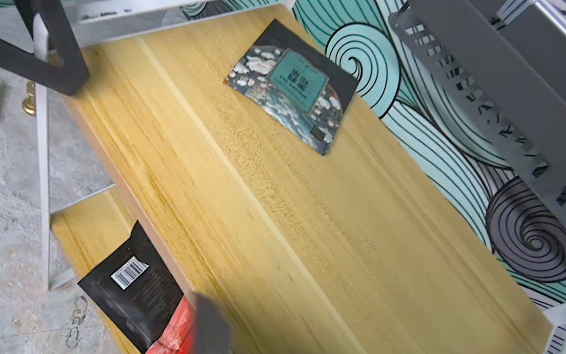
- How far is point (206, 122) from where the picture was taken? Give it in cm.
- 22.5 cm
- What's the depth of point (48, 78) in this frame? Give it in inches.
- 6.8 in
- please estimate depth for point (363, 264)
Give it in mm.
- 230 mm
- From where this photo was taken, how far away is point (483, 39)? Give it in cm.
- 36.4 cm
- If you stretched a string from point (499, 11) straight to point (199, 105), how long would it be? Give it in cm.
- 38.0 cm
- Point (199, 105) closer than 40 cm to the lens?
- Yes
